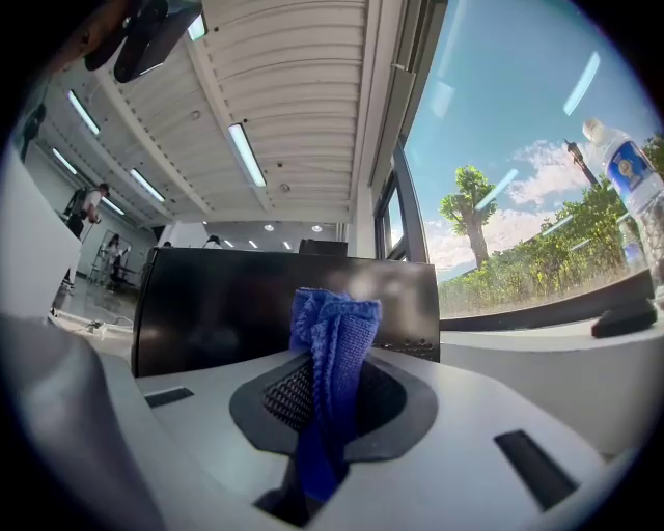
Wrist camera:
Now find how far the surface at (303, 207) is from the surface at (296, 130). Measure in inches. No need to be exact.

Straight line: 75 inches.

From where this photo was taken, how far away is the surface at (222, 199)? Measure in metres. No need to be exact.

Looks like 3.24 metres.

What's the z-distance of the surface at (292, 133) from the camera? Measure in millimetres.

1928 millimetres from the camera.

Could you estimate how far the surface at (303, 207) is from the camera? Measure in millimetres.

Looks like 3657 millimetres.

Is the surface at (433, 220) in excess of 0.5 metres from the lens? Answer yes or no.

Yes

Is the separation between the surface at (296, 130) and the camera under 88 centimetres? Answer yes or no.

No

